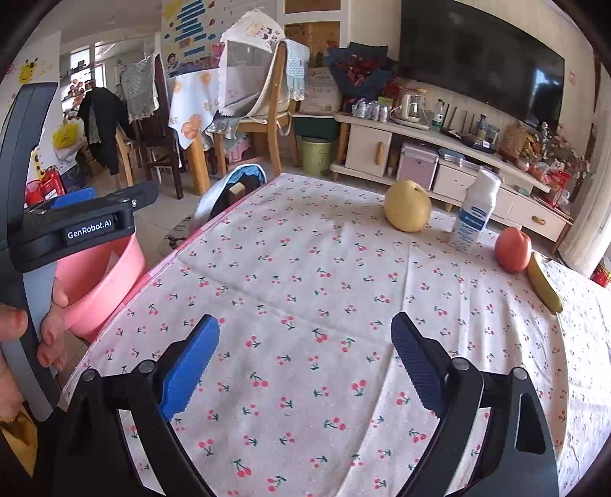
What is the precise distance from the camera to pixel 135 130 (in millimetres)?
1039

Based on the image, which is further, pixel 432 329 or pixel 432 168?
pixel 432 168

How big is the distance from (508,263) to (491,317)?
0.400 ft

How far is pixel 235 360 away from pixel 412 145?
4.401ft

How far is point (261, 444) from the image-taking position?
14.4cm

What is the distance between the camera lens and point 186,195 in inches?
53.53

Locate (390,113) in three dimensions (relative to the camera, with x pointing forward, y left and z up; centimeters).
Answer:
(114.1, -48.9, 81.5)

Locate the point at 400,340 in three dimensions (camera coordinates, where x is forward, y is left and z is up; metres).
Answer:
(0.098, -0.043, -0.040)

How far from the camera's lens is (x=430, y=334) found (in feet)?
0.74

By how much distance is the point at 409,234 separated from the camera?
35.7cm

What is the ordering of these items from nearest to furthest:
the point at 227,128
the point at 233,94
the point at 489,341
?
the point at 489,341 < the point at 233,94 < the point at 227,128

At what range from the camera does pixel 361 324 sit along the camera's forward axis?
0.24 metres

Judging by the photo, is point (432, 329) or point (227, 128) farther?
point (227, 128)

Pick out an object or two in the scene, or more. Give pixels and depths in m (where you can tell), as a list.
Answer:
- white bottle (473, 213): 0.287 m
- yellow pear (408, 206): 0.327 m
- banana (543, 284)
- red apple (512, 249)
- table (305, 268): 0.297 m

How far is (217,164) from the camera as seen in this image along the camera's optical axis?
149.4cm

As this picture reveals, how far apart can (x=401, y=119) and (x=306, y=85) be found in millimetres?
644

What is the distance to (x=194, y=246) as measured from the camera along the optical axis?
318 mm

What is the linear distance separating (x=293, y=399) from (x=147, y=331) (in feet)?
0.58
